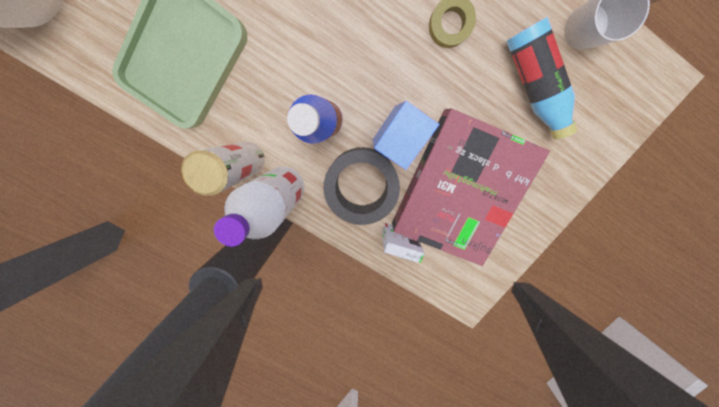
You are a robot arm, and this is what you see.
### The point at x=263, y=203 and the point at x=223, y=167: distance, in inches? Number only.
2.5

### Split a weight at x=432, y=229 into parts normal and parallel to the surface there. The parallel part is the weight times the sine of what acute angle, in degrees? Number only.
0

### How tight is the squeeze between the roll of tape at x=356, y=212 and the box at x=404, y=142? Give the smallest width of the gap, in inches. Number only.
0.3

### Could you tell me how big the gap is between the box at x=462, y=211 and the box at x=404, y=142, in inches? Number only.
1.1

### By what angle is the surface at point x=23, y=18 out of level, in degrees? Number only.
76

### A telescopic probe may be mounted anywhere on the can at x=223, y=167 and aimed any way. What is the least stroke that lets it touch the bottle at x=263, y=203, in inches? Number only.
0.4

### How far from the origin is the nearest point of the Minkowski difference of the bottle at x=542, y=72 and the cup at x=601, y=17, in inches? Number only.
1.1

